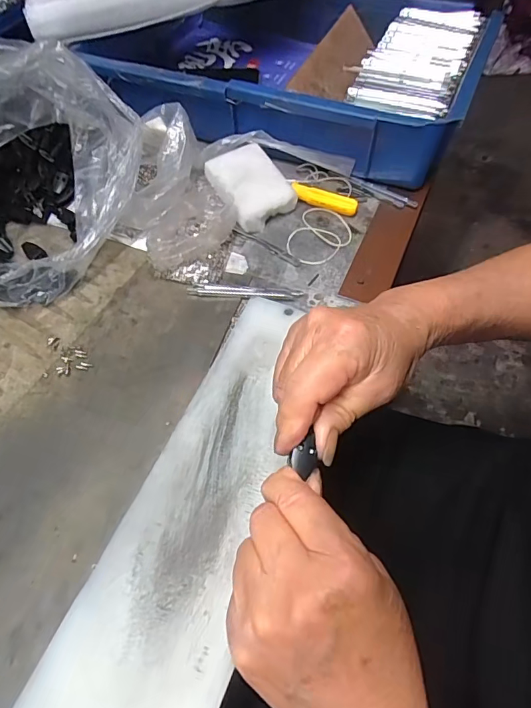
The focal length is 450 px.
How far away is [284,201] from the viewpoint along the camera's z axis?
423 mm

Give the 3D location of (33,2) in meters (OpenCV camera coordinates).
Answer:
(-0.238, -0.360, 0.437)

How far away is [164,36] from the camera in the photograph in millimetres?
567

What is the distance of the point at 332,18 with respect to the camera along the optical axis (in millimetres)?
570

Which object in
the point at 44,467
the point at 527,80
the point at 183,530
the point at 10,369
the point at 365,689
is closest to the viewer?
the point at 365,689

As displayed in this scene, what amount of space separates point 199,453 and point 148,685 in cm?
12.3

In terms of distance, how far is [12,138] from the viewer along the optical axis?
41.0 cm

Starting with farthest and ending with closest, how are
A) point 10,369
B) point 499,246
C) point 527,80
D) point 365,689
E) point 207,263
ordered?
point 527,80, point 499,246, point 207,263, point 10,369, point 365,689

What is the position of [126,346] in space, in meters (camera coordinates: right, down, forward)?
(-0.111, -0.007, 0.352)

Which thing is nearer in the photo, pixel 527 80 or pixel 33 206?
pixel 33 206

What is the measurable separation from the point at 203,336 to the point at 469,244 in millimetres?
1104

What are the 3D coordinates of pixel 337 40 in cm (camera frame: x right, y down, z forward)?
(8.3, -36.7, 51.3)

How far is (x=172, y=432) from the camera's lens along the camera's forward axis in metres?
0.311

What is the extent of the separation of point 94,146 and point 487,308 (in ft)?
1.208

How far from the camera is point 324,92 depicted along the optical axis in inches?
19.08

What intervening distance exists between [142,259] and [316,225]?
166 mm

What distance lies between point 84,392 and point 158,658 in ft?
0.588

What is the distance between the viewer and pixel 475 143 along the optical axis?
1624 millimetres

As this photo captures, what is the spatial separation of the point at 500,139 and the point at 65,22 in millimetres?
1627

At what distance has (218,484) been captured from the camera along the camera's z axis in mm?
287

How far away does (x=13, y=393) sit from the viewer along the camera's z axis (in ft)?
1.079

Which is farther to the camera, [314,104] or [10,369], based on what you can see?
[314,104]

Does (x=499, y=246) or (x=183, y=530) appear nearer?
(x=183, y=530)
